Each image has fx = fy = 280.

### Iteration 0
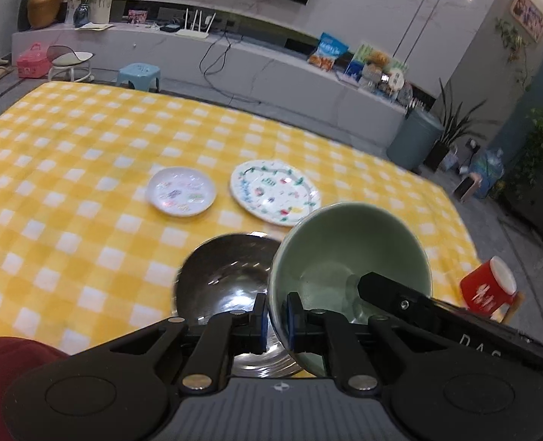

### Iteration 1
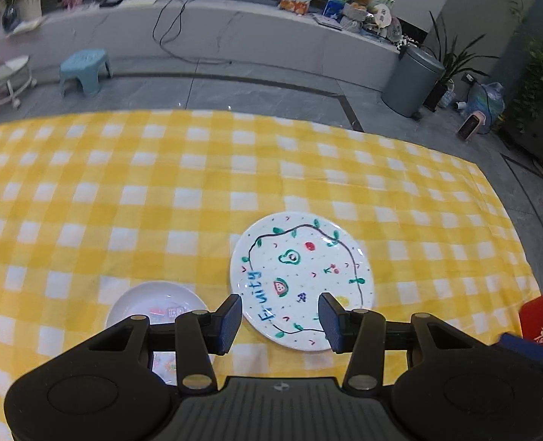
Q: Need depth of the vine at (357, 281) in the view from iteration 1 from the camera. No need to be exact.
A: 28 cm.
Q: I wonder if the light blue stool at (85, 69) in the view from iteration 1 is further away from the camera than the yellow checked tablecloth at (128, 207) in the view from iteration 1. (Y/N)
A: Y.
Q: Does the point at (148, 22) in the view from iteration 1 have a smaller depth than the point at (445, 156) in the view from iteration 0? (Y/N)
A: Y.
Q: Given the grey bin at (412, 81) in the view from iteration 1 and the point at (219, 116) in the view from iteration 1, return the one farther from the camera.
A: The grey bin at (412, 81) in the view from iteration 1.
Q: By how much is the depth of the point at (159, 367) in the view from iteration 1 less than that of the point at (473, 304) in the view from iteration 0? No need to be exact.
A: 20 cm.
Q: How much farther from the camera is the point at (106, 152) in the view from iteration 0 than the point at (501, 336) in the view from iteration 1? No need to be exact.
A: 12 cm.
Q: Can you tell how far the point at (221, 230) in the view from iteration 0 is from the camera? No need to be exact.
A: 37 cm.
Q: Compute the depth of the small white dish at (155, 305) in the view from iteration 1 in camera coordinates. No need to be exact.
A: 22 cm.
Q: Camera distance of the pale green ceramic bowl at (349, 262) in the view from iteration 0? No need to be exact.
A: 18 cm.
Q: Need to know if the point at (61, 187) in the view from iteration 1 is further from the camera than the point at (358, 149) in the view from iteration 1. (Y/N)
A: N.
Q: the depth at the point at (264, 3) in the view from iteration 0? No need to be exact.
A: 145 cm.
